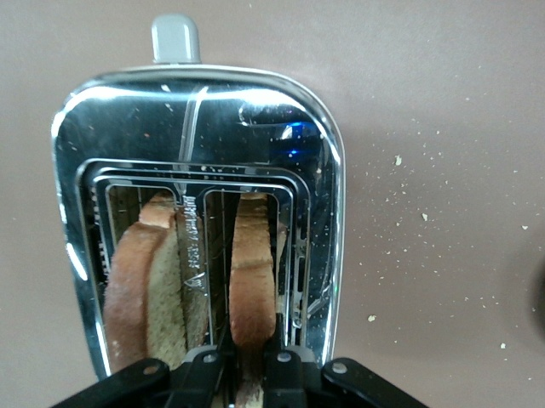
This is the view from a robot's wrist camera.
The point at (88, 335) and the point at (365, 74): which is further from the camera? Use a full sentence.
Comparing the point at (88, 335) with the point at (365, 74), the object at greater depth is the point at (365, 74).
What depth would a depth sensor at the camera report for the point at (244, 247)? Use a full sentence.
The estimated depth of the point at (244, 247) from the camera is 0.151 m.
Tell me the distance between the point at (365, 74) and the point at (229, 180). Use a full sentence.
distance from the point at (365, 74) to the point at (229, 180) is roughly 0.208 m
What's the camera depth reading for the point at (110, 322)? Use a full sentence.
As far as I can tell, the point at (110, 322) is 0.137 m from the camera.
Check if the point at (452, 113) is closer to camera than the point at (229, 180).
No.
